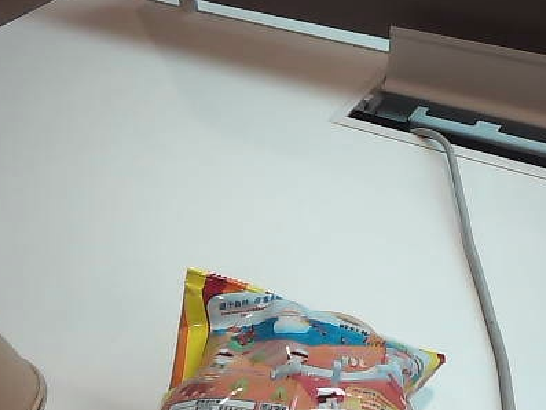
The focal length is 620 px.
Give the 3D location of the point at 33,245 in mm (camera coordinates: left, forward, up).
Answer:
(193, 533, -34)

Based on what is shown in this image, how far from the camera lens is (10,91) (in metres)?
0.743

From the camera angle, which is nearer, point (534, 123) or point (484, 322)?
point (484, 322)

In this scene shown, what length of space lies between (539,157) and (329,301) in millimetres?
255

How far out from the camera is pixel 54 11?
91.1cm

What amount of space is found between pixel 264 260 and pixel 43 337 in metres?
0.165

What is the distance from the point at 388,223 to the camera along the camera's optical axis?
1.661 ft

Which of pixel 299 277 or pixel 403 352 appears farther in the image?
pixel 299 277

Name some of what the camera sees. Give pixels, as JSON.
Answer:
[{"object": "grey cable", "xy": [491, 324]}]

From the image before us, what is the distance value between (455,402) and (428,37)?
0.397 m

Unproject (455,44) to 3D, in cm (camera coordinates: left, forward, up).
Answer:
(-18.2, 62.2, 15.9)

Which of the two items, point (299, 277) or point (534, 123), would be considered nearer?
point (299, 277)

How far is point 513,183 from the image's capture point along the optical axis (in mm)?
528

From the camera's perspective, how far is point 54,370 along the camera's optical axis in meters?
0.430

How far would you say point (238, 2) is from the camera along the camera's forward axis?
79.4cm

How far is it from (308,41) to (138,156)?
27.5cm

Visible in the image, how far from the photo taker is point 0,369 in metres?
0.375

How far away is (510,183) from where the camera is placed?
0.528 metres
